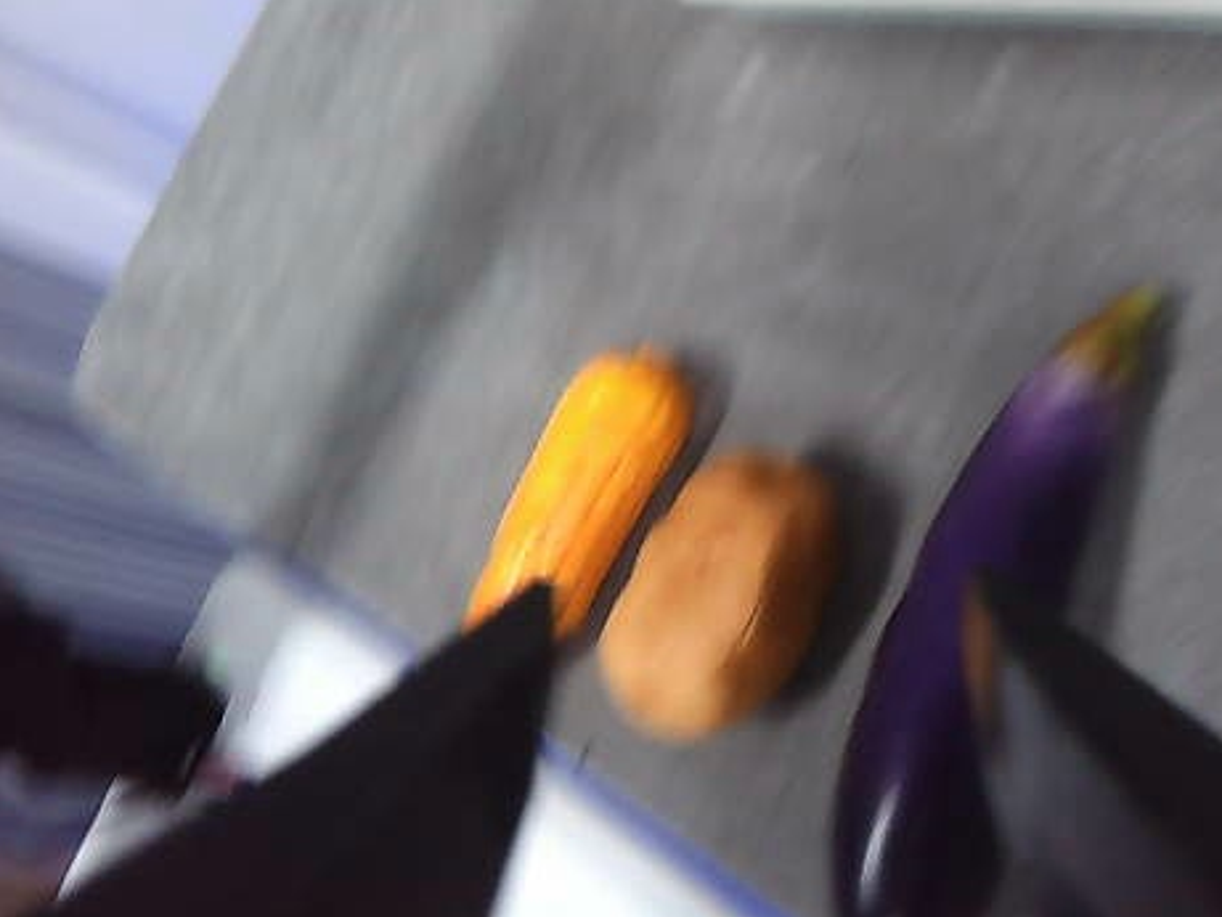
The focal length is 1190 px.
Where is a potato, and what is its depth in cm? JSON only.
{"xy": [717, 613], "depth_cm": 35.0}
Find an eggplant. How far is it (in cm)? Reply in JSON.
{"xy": [915, 846], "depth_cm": 29.8}
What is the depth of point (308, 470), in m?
0.589
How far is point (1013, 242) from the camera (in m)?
0.396
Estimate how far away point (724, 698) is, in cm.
34.8
